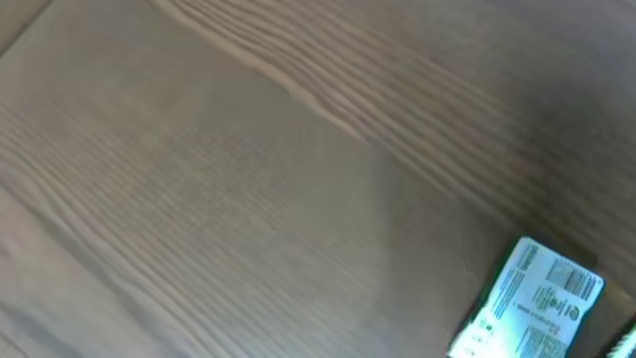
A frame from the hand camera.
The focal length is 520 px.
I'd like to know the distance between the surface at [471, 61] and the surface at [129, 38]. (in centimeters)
about 27.2 centimeters

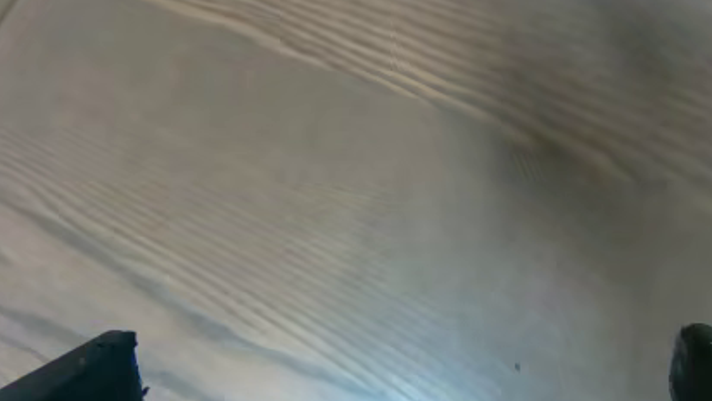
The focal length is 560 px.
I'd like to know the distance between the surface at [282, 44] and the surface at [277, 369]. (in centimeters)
about 23.1 centimeters

